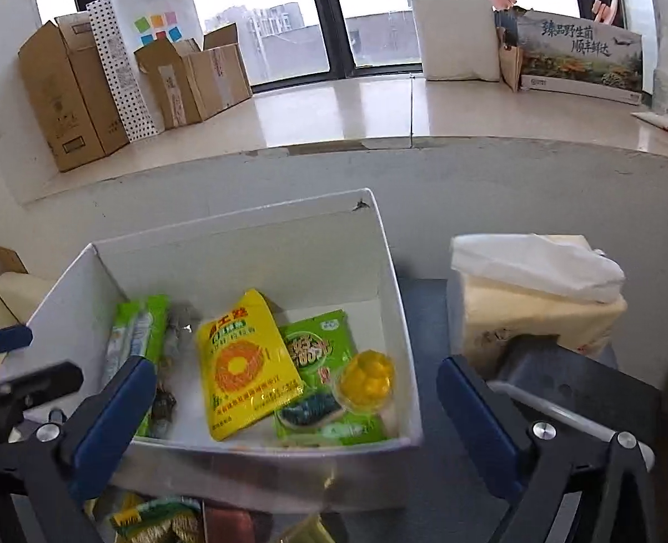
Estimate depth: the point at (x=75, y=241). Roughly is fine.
58 cm.
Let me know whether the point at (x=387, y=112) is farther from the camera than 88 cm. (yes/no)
No.
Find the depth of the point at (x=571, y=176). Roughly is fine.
30 cm.
